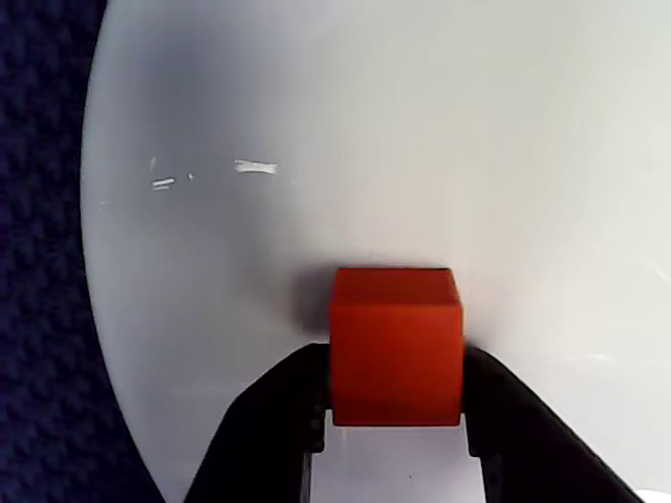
(1) what is distance between the spot at pixel (337, 246) and the spot at pixel (502, 224)
(A) 0.4 inches (B) 1.9 inches (C) 1.2 inches (D) 0.7 inches
Solution: C
(2) The spot at pixel (474, 124) is how far from the camera?
(A) 2.2 inches (B) 11.1 inches (C) 3.7 inches (D) 6.4 inches
Solution: C
(3) Tell me the distance between the camera and the spot at pixel (472, 335).
(A) 16.9 inches (B) 4.0 inches (C) 8.3 inches
Solution: B
(4) So how far away from us is the spot at pixel (132, 167) in this picture?
(A) 9.1 inches (B) 4.2 inches
Solution: B
(5) Need depth of the spot at pixel (502, 224) from the camera.
(A) 3.8 inches (B) 8.1 inches (C) 1.8 inches (D) 0.8 inches
Solution: A
(6) At what distance from the camera does the spot at pixel (337, 246) appear?
(A) 4.1 inches (B) 2.9 inches
Solution: A
